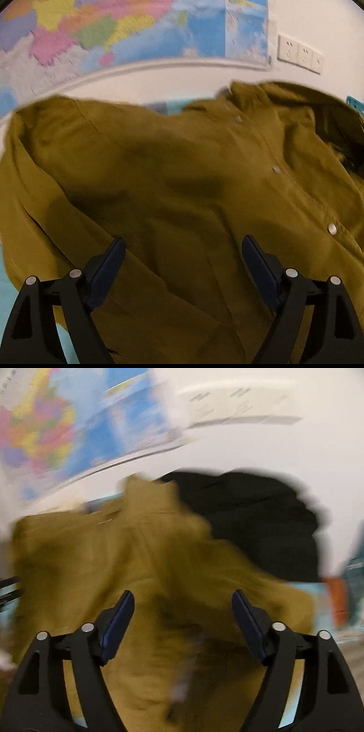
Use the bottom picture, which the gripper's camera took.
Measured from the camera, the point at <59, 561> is 33.0 cm away.
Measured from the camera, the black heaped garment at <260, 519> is 25.6 cm away.
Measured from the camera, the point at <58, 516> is 41.2 cm away.
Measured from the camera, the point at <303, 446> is 27.5 cm away.
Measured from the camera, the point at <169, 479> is 40.9 cm away.
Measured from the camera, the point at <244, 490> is 29.9 cm away.
